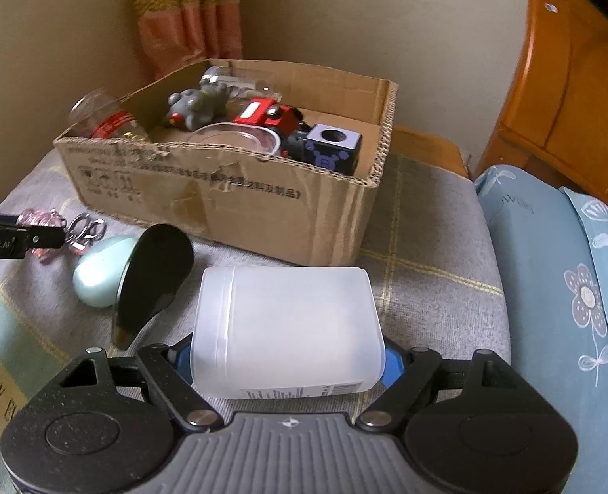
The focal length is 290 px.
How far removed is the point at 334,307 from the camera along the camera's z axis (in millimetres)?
114

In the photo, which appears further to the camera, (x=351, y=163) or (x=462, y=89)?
(x=462, y=89)

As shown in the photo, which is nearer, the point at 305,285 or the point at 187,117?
the point at 305,285

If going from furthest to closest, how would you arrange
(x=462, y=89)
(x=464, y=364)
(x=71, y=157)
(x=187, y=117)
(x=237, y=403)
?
(x=462, y=89), (x=187, y=117), (x=71, y=157), (x=237, y=403), (x=464, y=364)

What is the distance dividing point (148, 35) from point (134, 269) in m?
0.67

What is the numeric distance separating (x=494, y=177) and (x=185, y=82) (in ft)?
2.07

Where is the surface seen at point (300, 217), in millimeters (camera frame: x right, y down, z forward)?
(-2, -16, 158)

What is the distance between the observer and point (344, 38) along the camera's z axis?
670 mm

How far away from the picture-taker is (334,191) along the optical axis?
0.14 m

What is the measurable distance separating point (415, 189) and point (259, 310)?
8.65 inches

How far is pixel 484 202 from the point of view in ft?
1.88

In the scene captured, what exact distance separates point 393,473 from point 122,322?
0.501 feet

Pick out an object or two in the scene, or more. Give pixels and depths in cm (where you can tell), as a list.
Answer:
- black-backed mirror (154, 277)
- blue flowered pillow (549, 293)
- frosted white container (288, 329): 10.7 cm

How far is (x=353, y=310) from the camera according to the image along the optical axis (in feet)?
0.37

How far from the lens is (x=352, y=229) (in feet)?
0.50

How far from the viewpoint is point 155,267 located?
0.16 meters

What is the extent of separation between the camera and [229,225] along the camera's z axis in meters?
0.18

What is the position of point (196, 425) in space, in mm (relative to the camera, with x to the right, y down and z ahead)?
(-23, 38, 52)
